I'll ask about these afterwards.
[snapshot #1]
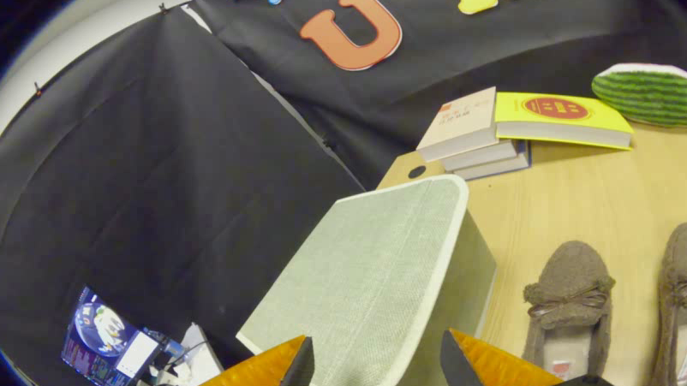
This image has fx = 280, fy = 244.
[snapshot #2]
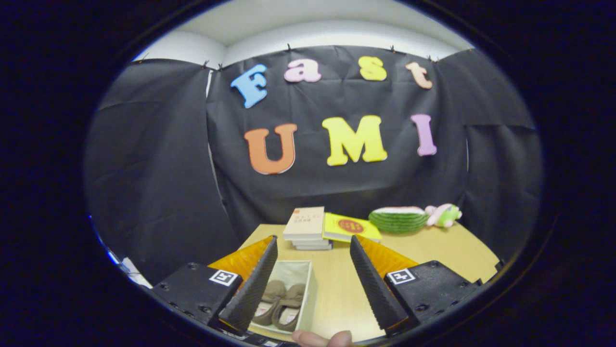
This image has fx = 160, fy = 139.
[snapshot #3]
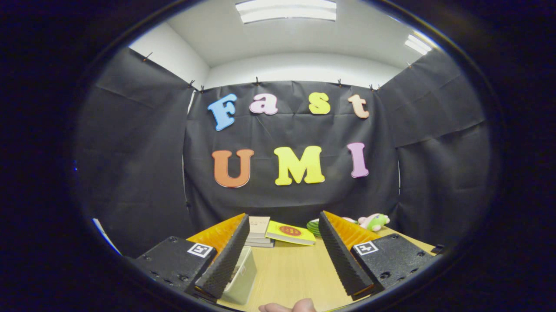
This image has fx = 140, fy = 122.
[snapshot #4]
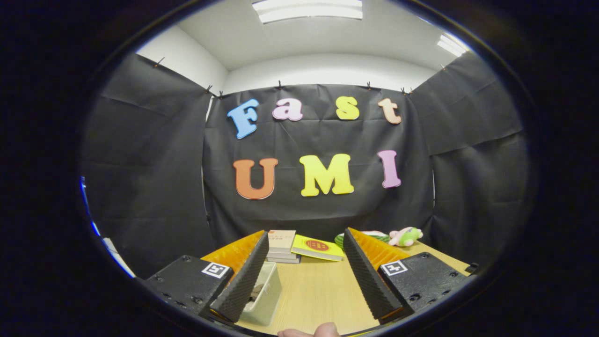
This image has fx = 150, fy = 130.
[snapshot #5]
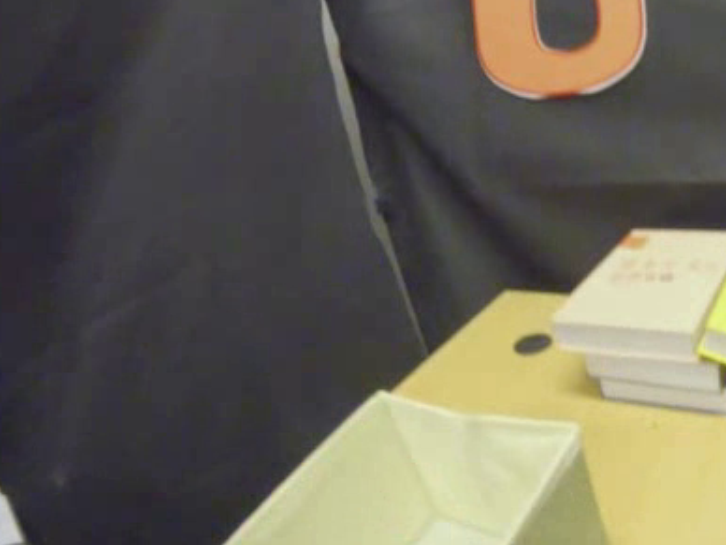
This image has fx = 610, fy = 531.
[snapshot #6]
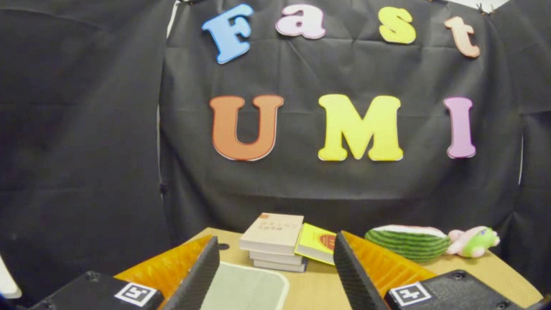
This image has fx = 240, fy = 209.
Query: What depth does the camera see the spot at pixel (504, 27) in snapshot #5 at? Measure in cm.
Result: 92.6
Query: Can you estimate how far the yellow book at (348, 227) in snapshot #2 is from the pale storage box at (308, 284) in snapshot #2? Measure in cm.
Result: 41.0
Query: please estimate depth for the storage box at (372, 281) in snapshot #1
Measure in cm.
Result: 22.0
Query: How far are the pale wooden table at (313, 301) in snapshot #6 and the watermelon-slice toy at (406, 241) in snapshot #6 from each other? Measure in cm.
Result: 34.1
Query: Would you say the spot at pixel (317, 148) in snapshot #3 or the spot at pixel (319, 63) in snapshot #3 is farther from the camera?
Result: spot at pixel (319, 63) in snapshot #3
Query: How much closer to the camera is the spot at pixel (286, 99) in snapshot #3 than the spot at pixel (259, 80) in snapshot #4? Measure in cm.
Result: 27.8
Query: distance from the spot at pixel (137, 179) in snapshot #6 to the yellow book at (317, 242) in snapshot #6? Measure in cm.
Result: 86.4
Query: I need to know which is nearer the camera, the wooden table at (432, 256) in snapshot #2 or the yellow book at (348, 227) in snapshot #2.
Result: wooden table
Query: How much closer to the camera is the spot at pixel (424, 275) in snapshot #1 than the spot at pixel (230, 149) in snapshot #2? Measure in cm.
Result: 75.8
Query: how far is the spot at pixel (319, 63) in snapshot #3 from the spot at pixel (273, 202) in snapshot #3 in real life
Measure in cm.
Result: 192.3
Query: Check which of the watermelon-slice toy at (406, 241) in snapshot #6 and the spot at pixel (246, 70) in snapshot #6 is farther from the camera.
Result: spot at pixel (246, 70) in snapshot #6
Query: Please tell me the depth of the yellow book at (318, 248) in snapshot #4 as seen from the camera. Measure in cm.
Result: 67.4
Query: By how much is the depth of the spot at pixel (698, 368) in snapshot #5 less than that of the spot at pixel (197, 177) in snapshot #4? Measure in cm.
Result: 45.2
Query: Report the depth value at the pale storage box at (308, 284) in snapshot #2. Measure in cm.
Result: 27.6
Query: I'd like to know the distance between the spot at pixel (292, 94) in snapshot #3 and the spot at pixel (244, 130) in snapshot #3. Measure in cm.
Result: 56.8
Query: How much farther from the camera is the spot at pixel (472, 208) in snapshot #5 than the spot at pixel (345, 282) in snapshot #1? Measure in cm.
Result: 89.8
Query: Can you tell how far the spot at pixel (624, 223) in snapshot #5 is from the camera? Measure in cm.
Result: 90.1
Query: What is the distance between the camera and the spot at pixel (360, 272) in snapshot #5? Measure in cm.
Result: 124.9
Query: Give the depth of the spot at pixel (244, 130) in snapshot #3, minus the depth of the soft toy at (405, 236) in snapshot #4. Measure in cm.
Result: 47.9
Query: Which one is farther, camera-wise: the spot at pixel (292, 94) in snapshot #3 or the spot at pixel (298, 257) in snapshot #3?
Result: spot at pixel (292, 94) in snapshot #3
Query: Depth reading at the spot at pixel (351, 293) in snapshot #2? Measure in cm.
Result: 35.9
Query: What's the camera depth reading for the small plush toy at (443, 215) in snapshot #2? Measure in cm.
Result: 54.4
